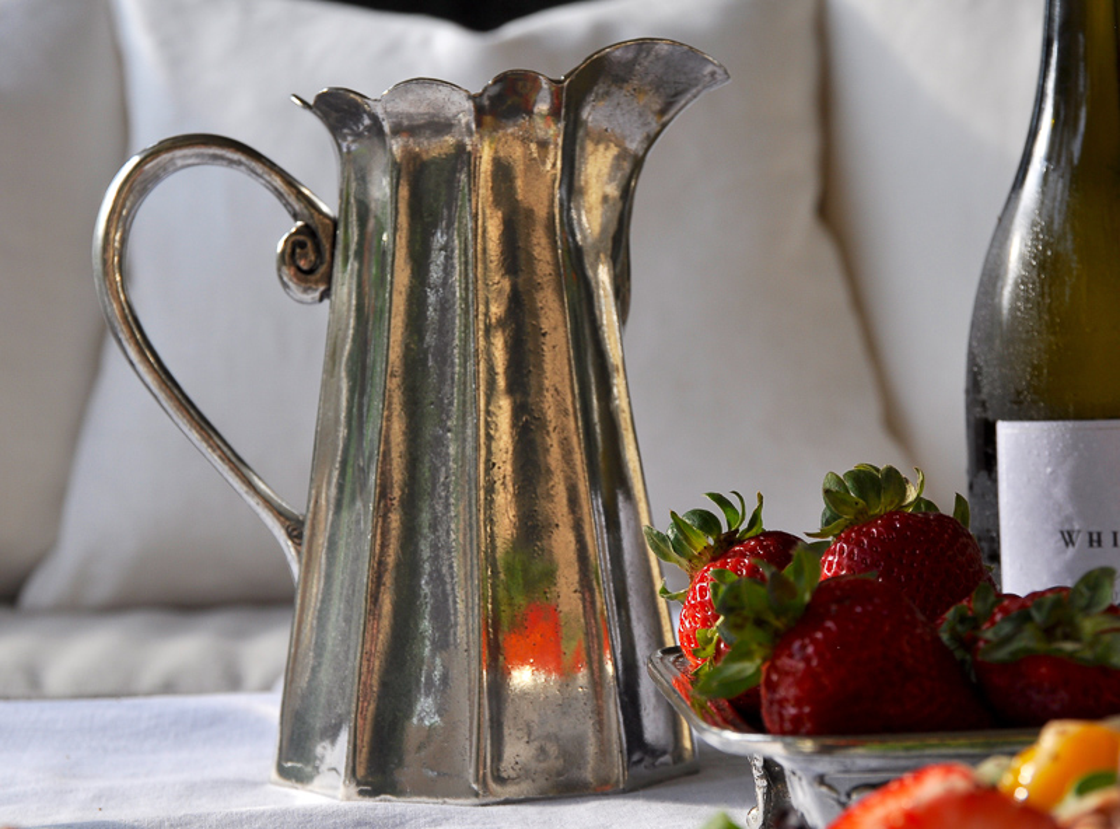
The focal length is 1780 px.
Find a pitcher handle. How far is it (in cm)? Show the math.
Position in the image: (291, 269)
Opposite edges: (191, 135), (296, 576)
Size in the image = sqrt((296 - 191)^2 + (576 - 135)^2) = 453 px
Real size: about 15.5 cm
Distance = focal length * real size / size in the image = 1780 * 15.5 / 453 = 60.9 cm
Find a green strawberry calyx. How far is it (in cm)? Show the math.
Position in the image: (874, 497)
Opposite edges: (825, 500), (962, 497)
Size in the image = sqrt((962 - 825)^2 + (500 - 497)^2) = 137 px
Real size: about 4.0 cm
Distance = focal length * real size / size in the image = 1780 * 4.0 / 137 = 52.0 cm
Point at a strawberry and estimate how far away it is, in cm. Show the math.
Position in the image: (836, 657)
Opposite edges: (721, 618), (982, 705)
Size in the image = sqrt((982 - 721)^2 + (705 - 618)^2) = 275 px
Real size: about 6.6 cm
Distance = focal length * real size / size in the image = 1780 * 6.6 / 275 = 42.7 cm
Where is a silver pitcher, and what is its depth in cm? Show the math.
Position in the image: (464, 433)
Opposite edges: (452, 86), (469, 797)
Size in the image = sqrt((469 - 452)^2 + (797 - 86)^2) = 711 px
Real size: about 22.8 cm
Distance = focal length * real size / size in the image = 1780 * 22.8 / 711 = 57.1 cm
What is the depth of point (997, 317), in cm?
79.6
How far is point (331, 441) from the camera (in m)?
0.593
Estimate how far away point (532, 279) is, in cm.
57.4
